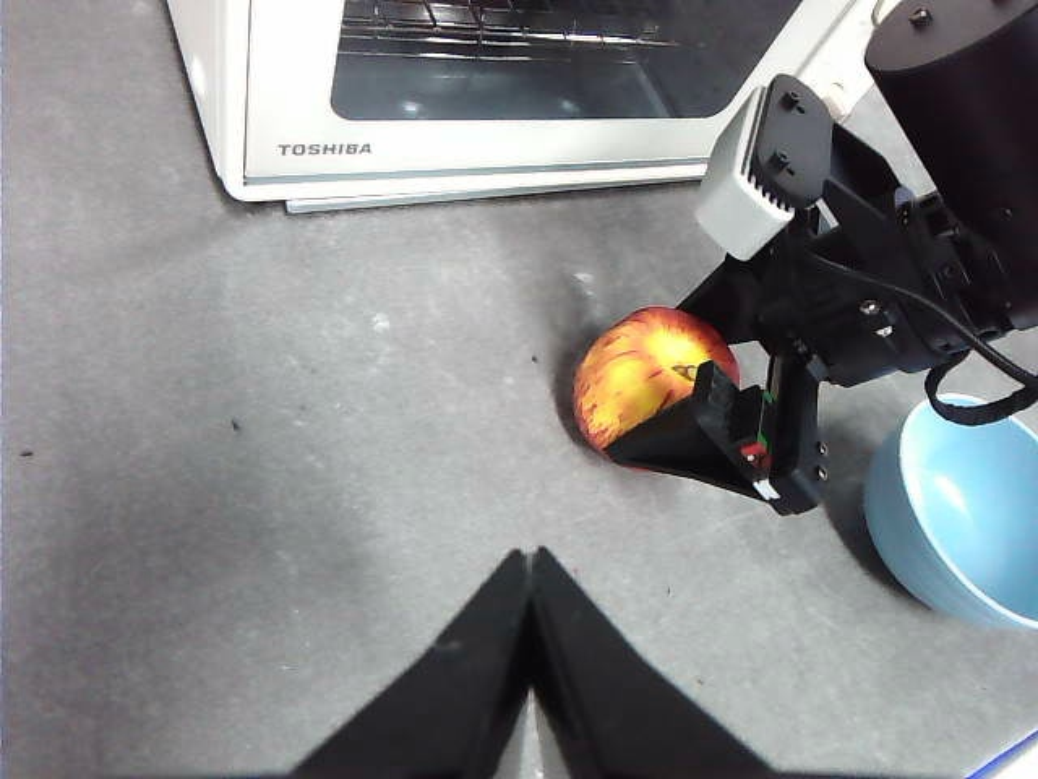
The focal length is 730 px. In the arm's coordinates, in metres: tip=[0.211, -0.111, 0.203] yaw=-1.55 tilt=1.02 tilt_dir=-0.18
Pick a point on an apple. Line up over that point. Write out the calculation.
Apple: at (636, 372)
Where the gripper would land: (379, 764)
Offset right in the picture ≈ 0.086 m
Offset up in the picture ≈ 0.148 m
Picture right, in the arm's axes = (cos(yaw), sin(yaw)) = (cos(-1.55), sin(-1.55)) = (0.021, -1.000)
Picture up, in the arm's axes = (-sin(yaw), cos(yaw)) = (1.000, 0.021)
Move = offset right * picture right + offset up * picture up = 0.086 * (0.021, -1.000) + 0.148 * (1.000, 0.021) = (0.150, -0.083) m
Goal = tip + move = (0.211, -0.111) + (0.150, -0.083) = (0.361, -0.194) m
Length of the move = sqrt(0.150^2 + (-0.083)^2) = 0.171 m
Lined up before moving (within 0.02 m)? 0.171 >= 0.02, so no
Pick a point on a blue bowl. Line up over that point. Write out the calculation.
Blue bowl: at (949, 487)
Where the gripper would land: (379, 764)
Offset right in the picture ≈ 0.308 m
Offset up in the picture ≈ 0.156 m
Picture right, in the arm's axes = (cos(yaw), sin(yaw)) = (cos(-1.55), sin(-1.55)) = (0.021, -1.000)
Picture up, in the arm's axes = (-sin(yaw), cos(yaw)) = (1.000, 0.021)
Move = offset right * picture right + offset up * picture up = 0.308 * (0.021, -1.000) + 0.156 * (1.000, 0.021) = (0.162, -0.305) m
Goal = tip + move = (0.211, -0.111) + (0.162, -0.305) = (0.373, -0.416) m
Length of the move = sqrt(0.162^2 + (-0.305)^2) = 0.345 m
Lined up before moving (within 0.02 m)? 0.345 >= 0.02, so no
